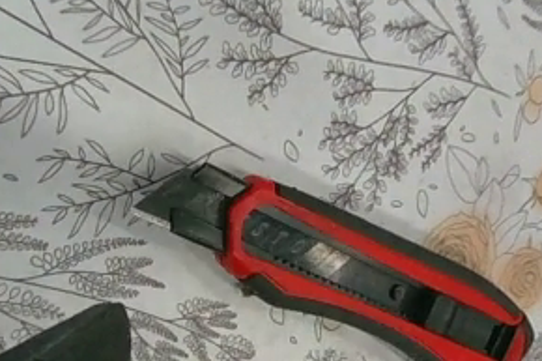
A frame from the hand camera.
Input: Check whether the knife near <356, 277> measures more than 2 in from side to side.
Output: no
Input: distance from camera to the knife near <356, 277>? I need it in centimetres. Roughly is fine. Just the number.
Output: 22
